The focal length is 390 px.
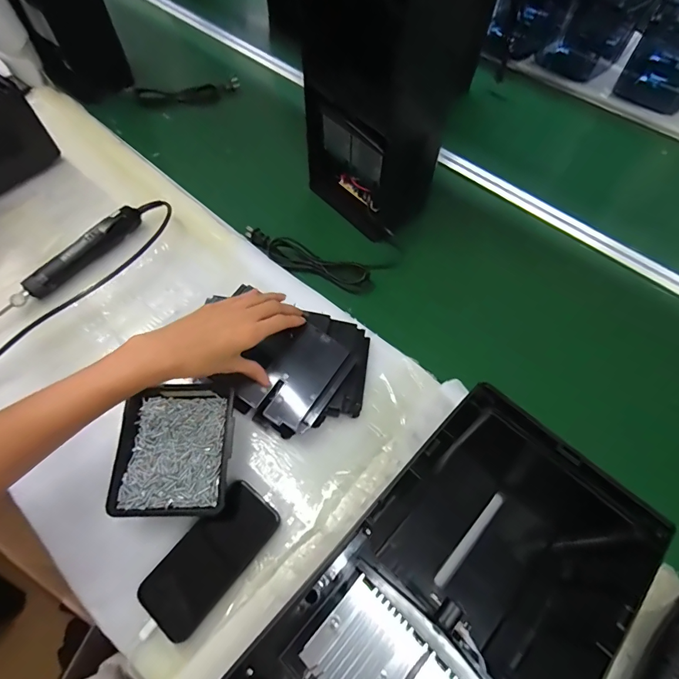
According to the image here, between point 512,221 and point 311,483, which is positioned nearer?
point 311,483

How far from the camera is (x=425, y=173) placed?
65.4 centimetres

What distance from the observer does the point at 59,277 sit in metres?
0.606

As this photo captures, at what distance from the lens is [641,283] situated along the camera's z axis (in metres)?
0.632

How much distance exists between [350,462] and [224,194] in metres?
0.617

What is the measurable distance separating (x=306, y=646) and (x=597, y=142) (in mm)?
1269

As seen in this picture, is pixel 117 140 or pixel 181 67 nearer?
pixel 117 140

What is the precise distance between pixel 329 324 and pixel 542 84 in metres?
0.918

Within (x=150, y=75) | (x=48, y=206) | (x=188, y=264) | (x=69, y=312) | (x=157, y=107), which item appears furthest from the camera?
(x=150, y=75)

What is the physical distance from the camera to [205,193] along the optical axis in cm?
81.2

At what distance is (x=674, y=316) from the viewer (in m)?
0.601

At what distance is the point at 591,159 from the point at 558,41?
1.035ft

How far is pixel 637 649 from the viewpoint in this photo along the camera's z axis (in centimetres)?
38.0

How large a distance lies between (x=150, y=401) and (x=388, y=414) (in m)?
0.293

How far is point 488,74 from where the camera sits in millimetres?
957

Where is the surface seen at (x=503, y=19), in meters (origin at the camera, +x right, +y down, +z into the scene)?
(0.356, -0.697, 0.857)

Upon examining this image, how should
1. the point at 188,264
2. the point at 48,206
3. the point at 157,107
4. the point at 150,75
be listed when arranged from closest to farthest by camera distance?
the point at 188,264 < the point at 48,206 < the point at 157,107 < the point at 150,75

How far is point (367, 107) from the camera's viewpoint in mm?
571

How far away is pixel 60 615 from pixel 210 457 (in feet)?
3.237

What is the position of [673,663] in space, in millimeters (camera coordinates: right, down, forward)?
(303, 294, 358)

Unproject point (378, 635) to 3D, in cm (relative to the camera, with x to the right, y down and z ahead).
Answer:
(3.0, 22.9, 30.5)

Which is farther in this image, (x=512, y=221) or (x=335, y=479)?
(x=512, y=221)

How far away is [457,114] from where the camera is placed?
103.2cm
